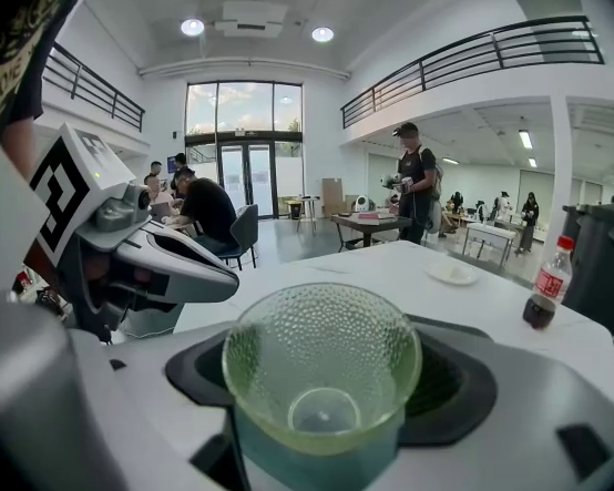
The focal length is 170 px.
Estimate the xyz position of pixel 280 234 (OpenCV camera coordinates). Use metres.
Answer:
(-0.612, -0.259, 3.917)

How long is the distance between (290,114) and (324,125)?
1.122 metres

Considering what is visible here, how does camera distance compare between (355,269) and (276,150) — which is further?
(276,150)

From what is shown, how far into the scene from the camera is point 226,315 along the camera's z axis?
269mm

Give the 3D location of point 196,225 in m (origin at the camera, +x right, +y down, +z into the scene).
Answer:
(-1.065, -0.190, 1.477)

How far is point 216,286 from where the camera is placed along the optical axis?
0.131m

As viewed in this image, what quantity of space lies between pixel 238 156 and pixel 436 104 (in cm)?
505.2

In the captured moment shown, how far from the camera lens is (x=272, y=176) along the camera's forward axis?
504.7 centimetres

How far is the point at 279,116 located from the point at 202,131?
7.821ft

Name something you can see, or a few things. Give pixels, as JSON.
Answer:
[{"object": "pale green dimpled glass cup", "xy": [324, 362]}]

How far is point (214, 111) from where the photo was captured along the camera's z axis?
390.8 centimetres

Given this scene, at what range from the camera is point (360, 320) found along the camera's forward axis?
0.315 feet

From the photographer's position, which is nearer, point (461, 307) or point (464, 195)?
point (461, 307)

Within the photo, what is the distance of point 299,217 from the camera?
4.637 meters

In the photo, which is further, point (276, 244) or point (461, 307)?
point (276, 244)

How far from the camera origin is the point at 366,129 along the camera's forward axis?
3.688 metres

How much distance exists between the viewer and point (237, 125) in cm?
426.2

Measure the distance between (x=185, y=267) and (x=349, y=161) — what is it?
6.066m
